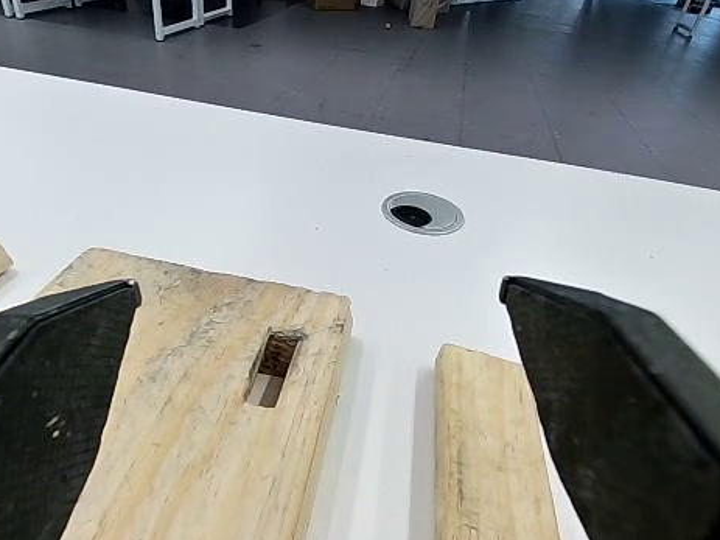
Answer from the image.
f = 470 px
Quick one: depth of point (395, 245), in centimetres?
approx. 30.9 cm

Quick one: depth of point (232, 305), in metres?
approx. 0.210 m

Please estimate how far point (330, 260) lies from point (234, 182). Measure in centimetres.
approx. 11.5 cm

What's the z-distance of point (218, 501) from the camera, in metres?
approx. 0.143 m

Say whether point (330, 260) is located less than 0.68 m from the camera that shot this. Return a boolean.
true

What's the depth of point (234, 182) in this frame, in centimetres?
approx. 34.9 cm

